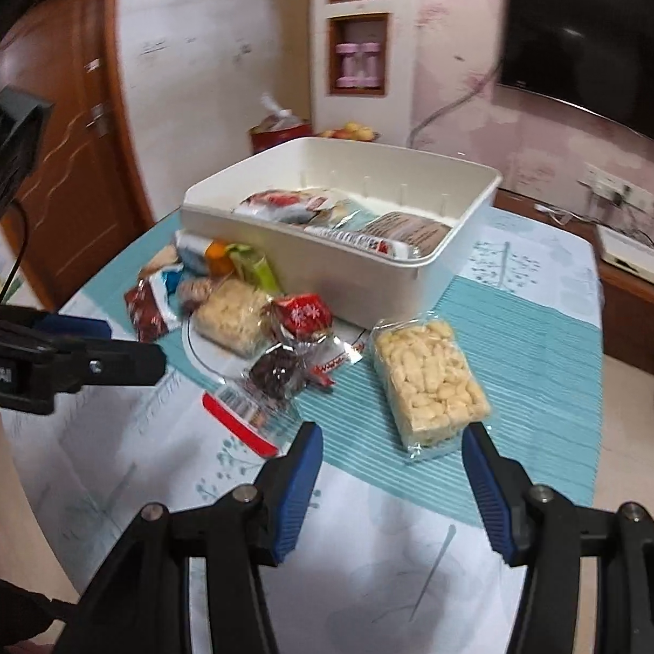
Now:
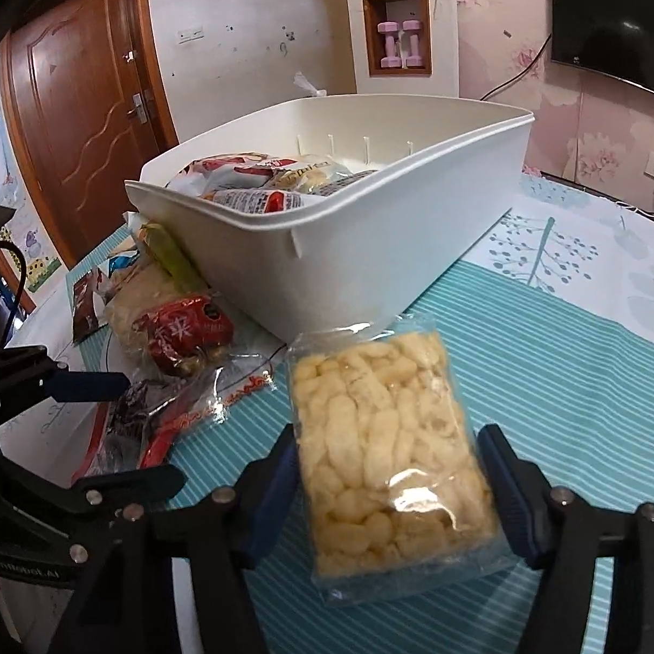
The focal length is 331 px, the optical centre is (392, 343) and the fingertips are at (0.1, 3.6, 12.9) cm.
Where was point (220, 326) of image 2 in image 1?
[328, 313]
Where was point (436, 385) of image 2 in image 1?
[452, 345]
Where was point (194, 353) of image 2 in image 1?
[319, 327]
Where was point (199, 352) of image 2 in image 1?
[321, 327]
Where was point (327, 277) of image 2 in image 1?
[419, 291]
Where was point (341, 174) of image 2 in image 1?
[366, 213]
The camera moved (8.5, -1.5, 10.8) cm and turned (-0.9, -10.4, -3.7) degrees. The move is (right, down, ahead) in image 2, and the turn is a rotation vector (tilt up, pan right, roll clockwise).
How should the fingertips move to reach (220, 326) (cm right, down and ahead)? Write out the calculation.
Match in image 1: (328, 313)
Lens distortion: too large to triangulate
Depth ≈ 14.7 cm
Right of the camera ≈ -8.5 cm
Down from the camera ≈ -0.8 cm
Offset = (right, down, depth) − fingertips = (-8.5, -0.8, 14.7) − (0.1, 3.6, 12.9) = (-8.6, -4.4, 1.8) cm
Would the fingertips close on that exact spot? no
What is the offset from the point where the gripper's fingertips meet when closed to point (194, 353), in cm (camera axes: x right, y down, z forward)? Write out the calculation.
Match in image 1: (319, 327)
Lens distortion: too large to triangulate
Depth ≈ 13.7 cm
Right of the camera ≈ -9.4 cm
Down from the camera ≈ 0.5 cm
Offset = (right, down, depth) − fingertips = (-9.4, 0.5, 13.7) − (0.1, 3.6, 12.9) = (-9.5, -3.1, 0.8) cm
Would the fingertips close on that exact spot? no
